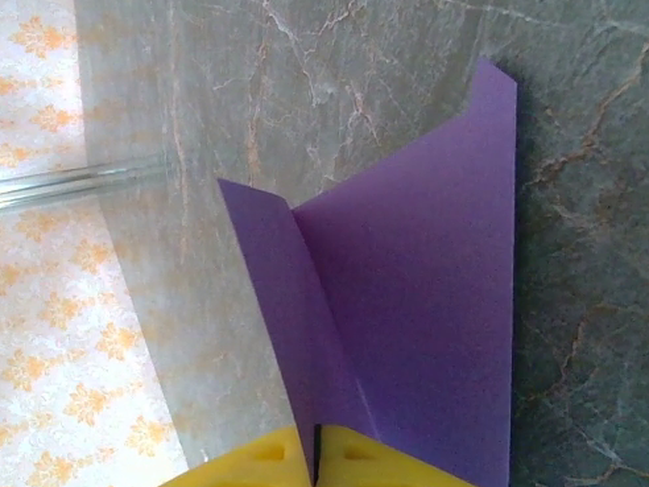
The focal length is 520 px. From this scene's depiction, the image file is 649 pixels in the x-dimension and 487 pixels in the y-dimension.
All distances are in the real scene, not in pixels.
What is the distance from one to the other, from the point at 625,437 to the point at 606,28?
7.5cm

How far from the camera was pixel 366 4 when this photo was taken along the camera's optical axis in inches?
5.31

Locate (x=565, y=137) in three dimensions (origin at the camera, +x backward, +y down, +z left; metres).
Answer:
(-0.096, -0.019, -0.044)

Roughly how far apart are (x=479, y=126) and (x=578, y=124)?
0.070ft

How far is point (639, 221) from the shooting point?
8.8 cm

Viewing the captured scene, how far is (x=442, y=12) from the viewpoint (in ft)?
0.373

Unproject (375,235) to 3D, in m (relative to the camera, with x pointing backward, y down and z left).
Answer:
(-0.137, -0.002, -0.013)

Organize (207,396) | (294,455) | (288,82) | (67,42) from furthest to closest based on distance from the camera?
(67,42) → (207,396) → (288,82) → (294,455)

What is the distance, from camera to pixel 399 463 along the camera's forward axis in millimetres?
75

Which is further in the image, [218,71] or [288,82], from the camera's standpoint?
[218,71]

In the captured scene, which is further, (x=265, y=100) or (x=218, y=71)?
(x=218, y=71)

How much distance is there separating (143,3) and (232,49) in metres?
0.135

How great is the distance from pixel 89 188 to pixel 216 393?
53.9 cm

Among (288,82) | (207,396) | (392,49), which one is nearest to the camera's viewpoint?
(392,49)

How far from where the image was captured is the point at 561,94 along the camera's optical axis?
0.309ft

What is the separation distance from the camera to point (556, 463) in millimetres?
116

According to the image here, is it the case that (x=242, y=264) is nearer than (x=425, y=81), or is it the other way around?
(x=425, y=81)

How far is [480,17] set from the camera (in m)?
0.105

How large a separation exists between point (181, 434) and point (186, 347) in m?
0.227

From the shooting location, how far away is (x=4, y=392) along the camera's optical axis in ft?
2.158

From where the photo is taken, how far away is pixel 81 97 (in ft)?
2.092

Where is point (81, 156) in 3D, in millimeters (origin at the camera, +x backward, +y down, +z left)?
(-772, -131, 366)

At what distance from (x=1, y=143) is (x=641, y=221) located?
2.567ft
